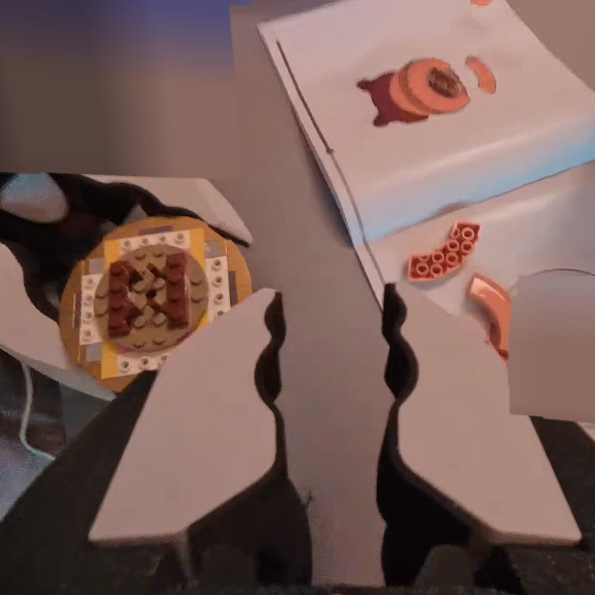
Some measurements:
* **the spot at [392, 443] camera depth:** 7 centimetres
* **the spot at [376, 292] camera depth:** 25 centimetres
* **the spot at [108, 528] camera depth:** 6 centimetres
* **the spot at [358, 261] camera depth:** 26 centimetres
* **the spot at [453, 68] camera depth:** 30 centimetres
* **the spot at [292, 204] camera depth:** 28 centimetres
